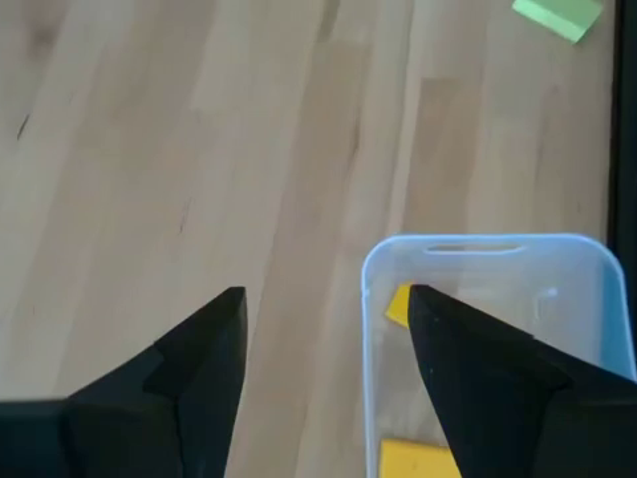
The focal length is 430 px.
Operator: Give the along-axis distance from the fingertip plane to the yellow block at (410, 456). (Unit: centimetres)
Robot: 11.3 cm more.
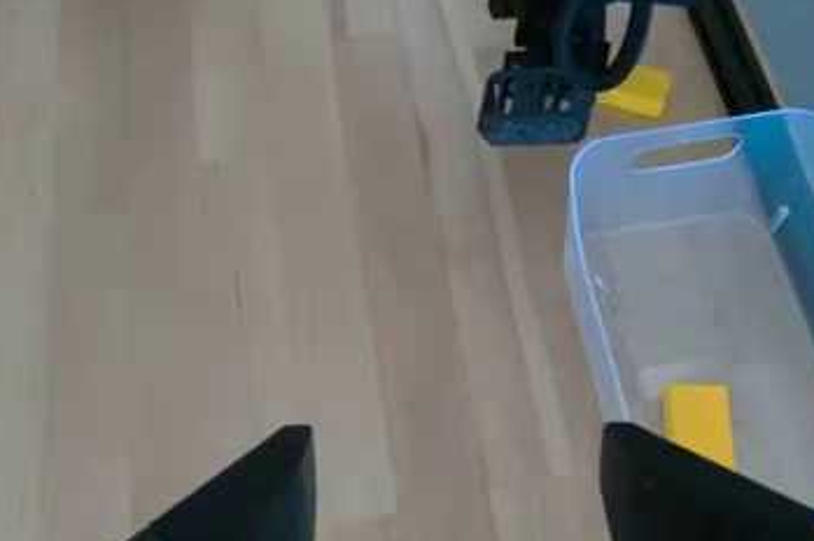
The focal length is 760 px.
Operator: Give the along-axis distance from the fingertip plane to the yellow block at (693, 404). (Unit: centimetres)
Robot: 25.4 cm more.
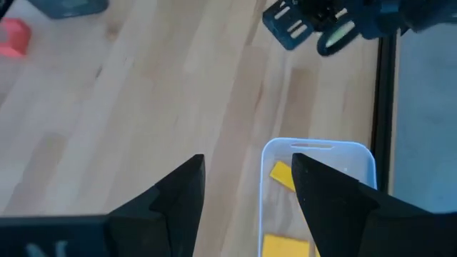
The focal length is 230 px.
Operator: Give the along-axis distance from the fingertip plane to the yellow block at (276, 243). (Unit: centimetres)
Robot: 14.4 cm more.
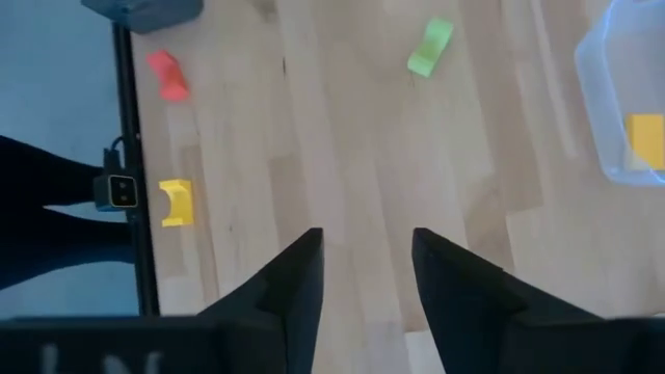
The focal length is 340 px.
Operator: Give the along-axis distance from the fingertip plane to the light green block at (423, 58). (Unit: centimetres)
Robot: 36.0 cm more.
